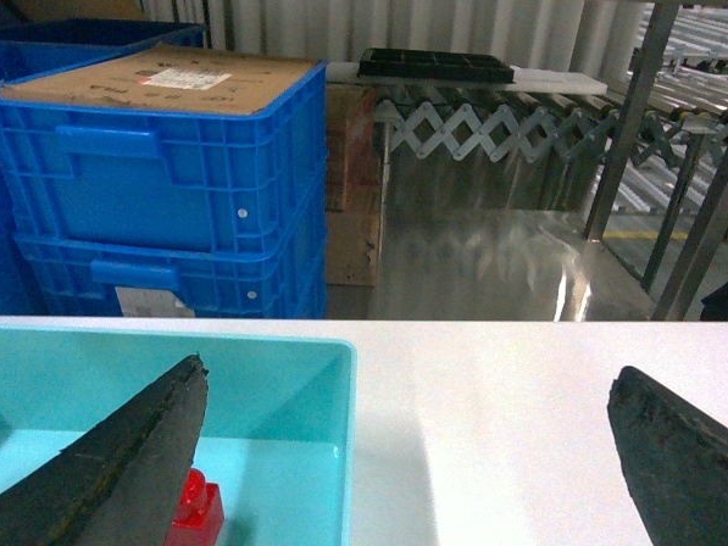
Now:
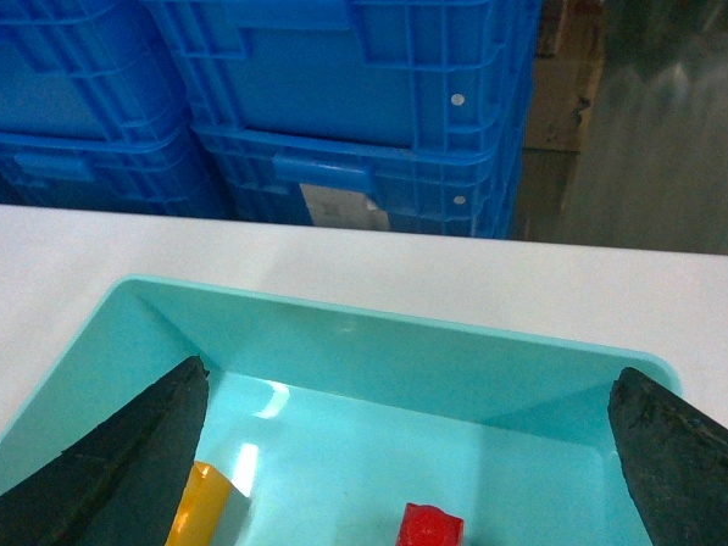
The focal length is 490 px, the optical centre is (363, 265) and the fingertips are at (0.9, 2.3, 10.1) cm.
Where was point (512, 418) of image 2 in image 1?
[270, 425]
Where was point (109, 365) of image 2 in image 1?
out of view
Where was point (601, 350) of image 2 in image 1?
[312, 340]
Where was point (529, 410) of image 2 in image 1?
[280, 413]
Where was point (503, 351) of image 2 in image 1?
[248, 352]
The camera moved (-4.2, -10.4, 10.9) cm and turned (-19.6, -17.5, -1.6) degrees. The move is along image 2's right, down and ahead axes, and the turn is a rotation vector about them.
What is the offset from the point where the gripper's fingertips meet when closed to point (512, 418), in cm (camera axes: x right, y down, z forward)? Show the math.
Match in image 1: (270, 425)
Lens distortion: small
Without the rotation = (270, 425) rotated by (19.6, 17.5, 1.6) degrees = (421, 250)
Parallax in y = 250 - 418 = -168 px
Pixels from centre = 250 - 265 = -15 px
Depth = (focal length * move down - pixels from centre * move ahead) / parallax = (490 * (-10.4) - (-15) * 10.9) / (-168) = (-5096 - (-163.5)) / (-168) = -4932.5 / (-168) = 29.4 cm
Right of the camera = (x - centre x) * depth / focal length = (512 - 363) * 29.4 / 490 = 8.9 cm
Down from the camera = (y - centre y) * depth / focal length = (418 - 265) * 29.4 / 490 = 9.2 cm
Offset = (right, down, depth) - fingertips = (8.9, 9.2, 29.4) - (0.9, 2.3, 10.1) = (8.0, 6.9, 19.3) cm
If I closed now, would that point be between the fingertips? no
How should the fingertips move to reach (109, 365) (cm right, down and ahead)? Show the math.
Match in image 1: out of view, so can't triangulate
Depth: about 29.9 cm
Right of the camera = (x - centre x) * depth / focal length = (109 - 363) * 29.9 / 490 = -15.5 cm
Down from the camera = (y - centre y) * depth / focal length = (365 - 265) * 29.9 / 490 = 6.1 cm
Offset = (right, down, depth) - fingertips = (-15.5, 6.1, 29.9) - (0.9, 2.3, 10.1) = (-16.4, 3.8, 19.8) cm
If I closed now, would that point be between the fingertips? no
